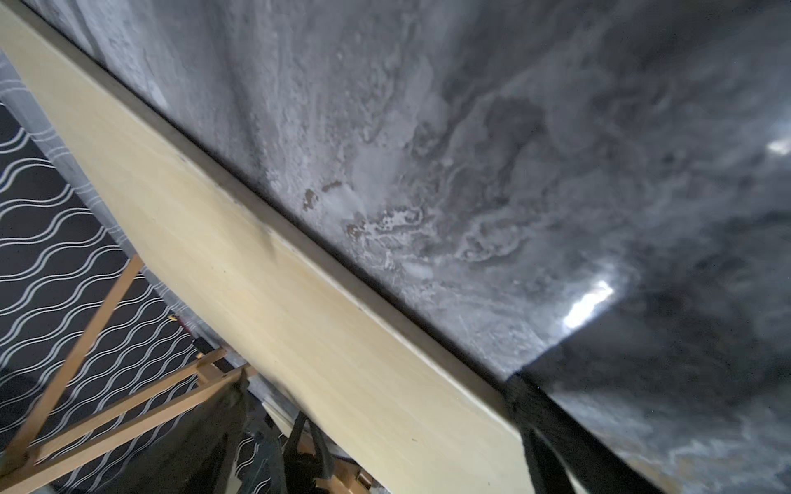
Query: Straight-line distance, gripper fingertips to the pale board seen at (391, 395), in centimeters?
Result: 3.8 cm.
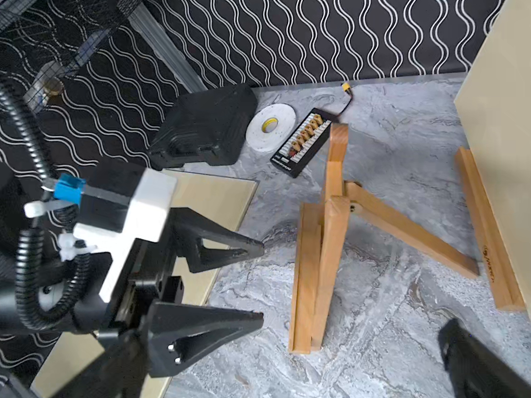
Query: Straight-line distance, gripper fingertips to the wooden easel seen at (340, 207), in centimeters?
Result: 12.4 cm.
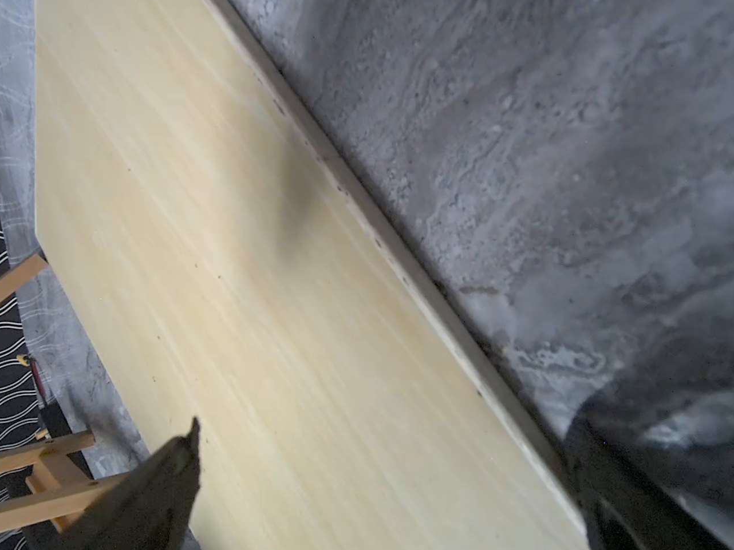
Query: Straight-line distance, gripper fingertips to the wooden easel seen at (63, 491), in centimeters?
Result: 33.6 cm.
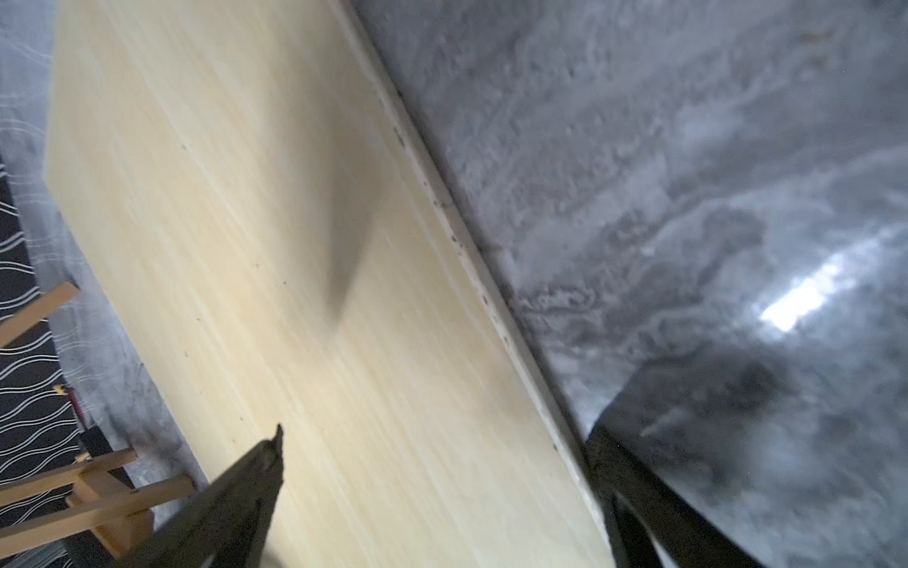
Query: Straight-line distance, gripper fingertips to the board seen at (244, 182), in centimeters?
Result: 12.1 cm.
